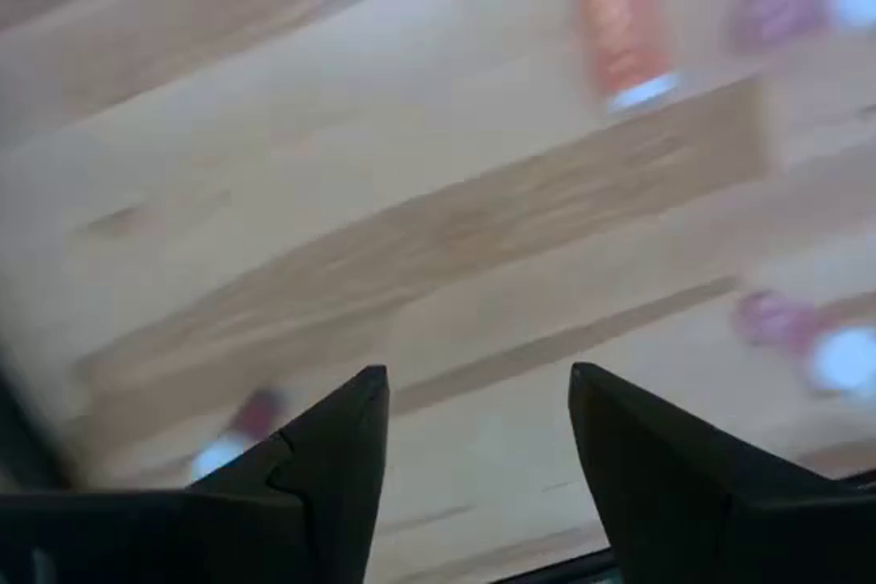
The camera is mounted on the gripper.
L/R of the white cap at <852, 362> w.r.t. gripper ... Right
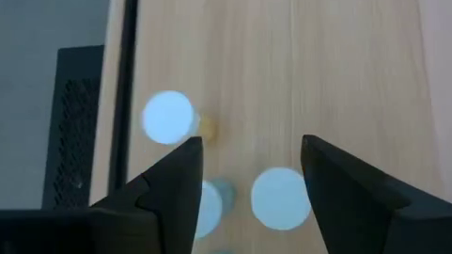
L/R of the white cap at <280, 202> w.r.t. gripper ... Right
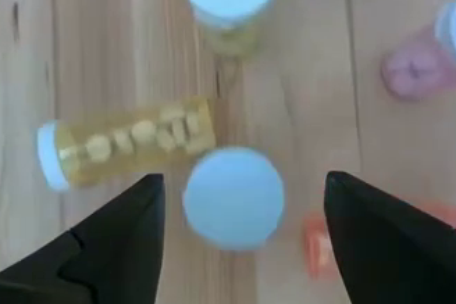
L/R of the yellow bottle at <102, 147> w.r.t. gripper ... Left
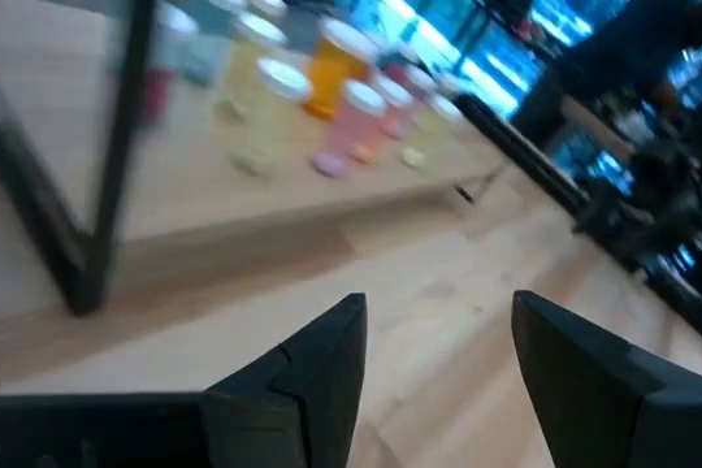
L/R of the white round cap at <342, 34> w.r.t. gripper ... Left
